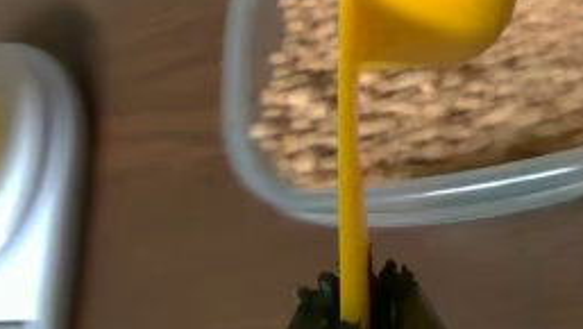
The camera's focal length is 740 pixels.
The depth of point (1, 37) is 19.4 inches.
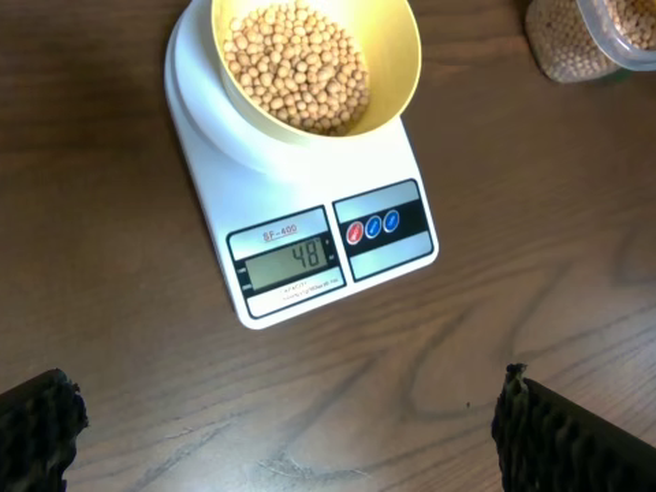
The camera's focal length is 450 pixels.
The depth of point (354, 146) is 11.6 inches.
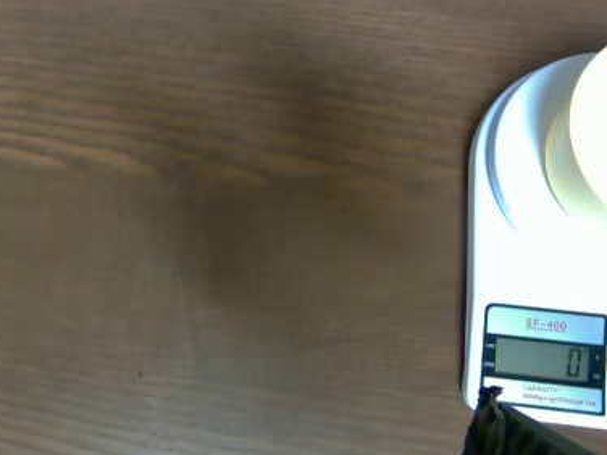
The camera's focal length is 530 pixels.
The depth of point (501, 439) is 3.7 inches.
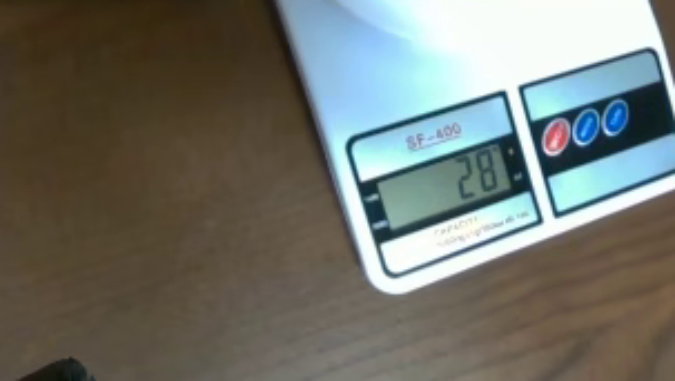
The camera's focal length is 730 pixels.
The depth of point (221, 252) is 11.1 inches.
